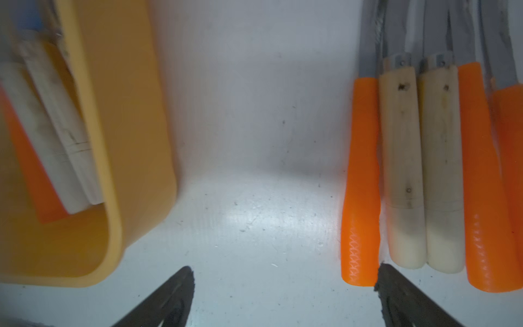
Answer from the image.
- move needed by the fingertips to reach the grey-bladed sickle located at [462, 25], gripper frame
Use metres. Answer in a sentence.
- The end effector reaches the grey-bladed sickle located at [462, 25] with its fingertips after moving 0.112 meters right, 0.110 meters up and 0.073 meters forward.
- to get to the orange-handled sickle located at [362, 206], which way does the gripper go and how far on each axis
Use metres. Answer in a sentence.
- Relative to the gripper's fingertips, the orange-handled sickle located at [362, 206] is positioned 0.063 meters right, 0.007 meters up and 0.043 meters forward.
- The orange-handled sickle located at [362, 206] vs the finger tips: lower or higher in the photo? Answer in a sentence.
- The orange-handled sickle located at [362, 206] is higher in the photo.
